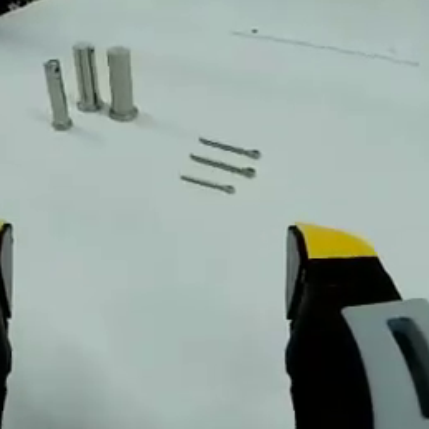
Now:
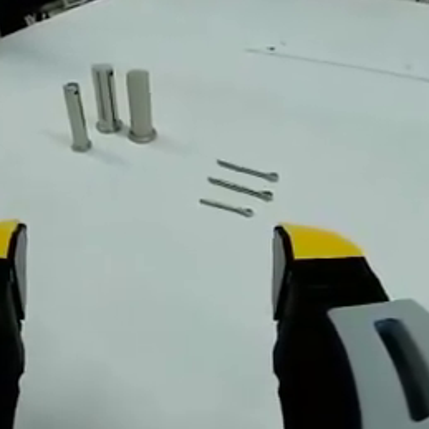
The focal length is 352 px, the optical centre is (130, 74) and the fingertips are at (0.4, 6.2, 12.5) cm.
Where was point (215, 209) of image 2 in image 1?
[197, 186]
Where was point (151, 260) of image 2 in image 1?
[133, 239]
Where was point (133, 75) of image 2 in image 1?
[114, 53]
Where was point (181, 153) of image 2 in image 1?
[162, 130]
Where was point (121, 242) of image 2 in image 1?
[102, 221]
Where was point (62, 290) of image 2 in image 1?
[44, 274]
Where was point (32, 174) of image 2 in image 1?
[12, 154]
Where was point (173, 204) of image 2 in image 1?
[155, 183]
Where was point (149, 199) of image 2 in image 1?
[131, 177]
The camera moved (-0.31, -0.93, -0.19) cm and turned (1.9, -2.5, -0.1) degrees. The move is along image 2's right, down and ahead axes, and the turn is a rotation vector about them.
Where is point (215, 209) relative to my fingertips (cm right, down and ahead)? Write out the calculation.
Match in image 1: (197, 186)
Lens distortion: too large to triangulate
Depth ≈ 23.1 cm
Right of the camera ≈ 6.0 cm
Down from the camera ≈ 9.6 cm
Offset = (right, down, depth) - fingertips = (6.0, 9.6, 23.1) - (0.4, 6.2, 12.5) = (5.6, 3.4, 10.6) cm
Between the fingers? no
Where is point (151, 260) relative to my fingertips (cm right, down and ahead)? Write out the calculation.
Match in image 1: (133, 239)
Lens distortion: too large to triangulate
Depth ≈ 19.6 cm
Right of the camera ≈ 1.3 cm
Down from the camera ≈ 11.6 cm
Offset = (right, down, depth) - fingertips = (1.3, 11.6, 19.6) - (0.4, 6.2, 12.5) = (0.9, 5.4, 7.1) cm
Between the fingers? no
